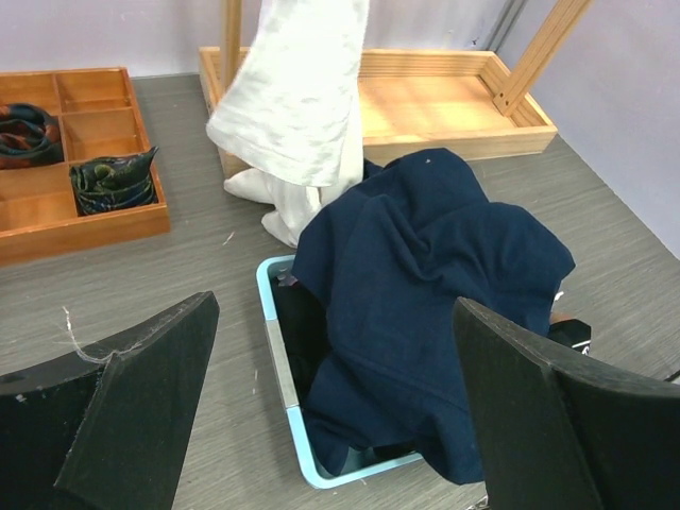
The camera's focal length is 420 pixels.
Sweeping your eyes across from the left edge, would the wooden compartment tray at (97, 227) be seen after or before the midpoint?
=> Before
To drop the wooden compartment tray at (97, 227) out of the shot soonest, which way should the camera pan, left or right?
=> Right
